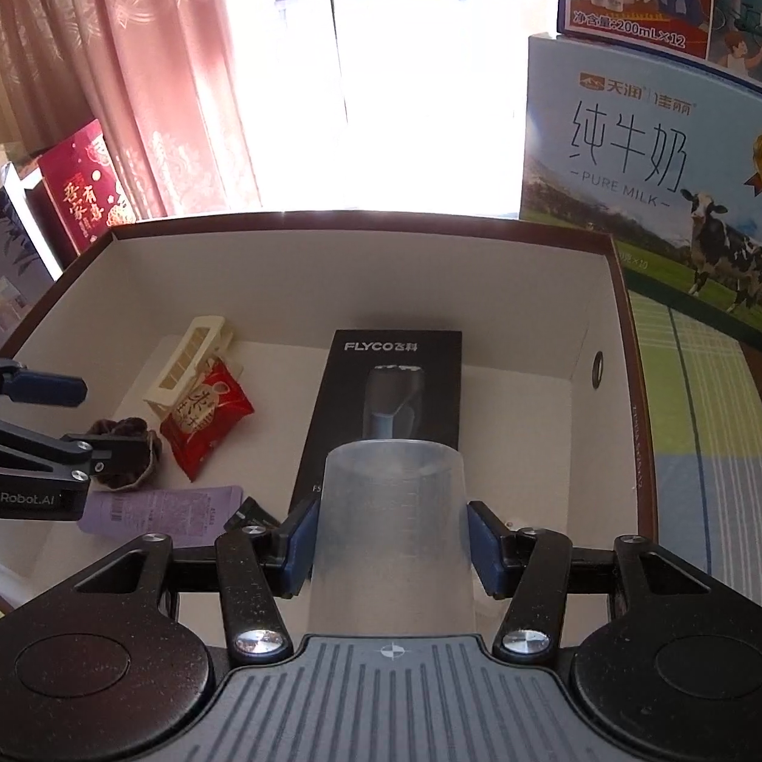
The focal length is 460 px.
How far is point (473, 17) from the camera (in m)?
0.977
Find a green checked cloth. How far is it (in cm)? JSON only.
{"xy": [725, 517], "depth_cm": 22.3}
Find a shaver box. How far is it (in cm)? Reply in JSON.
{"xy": [387, 383], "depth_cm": 25.0}
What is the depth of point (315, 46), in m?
1.067
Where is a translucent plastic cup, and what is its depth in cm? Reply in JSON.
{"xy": [391, 569], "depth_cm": 11.2}
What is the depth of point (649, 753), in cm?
3.3
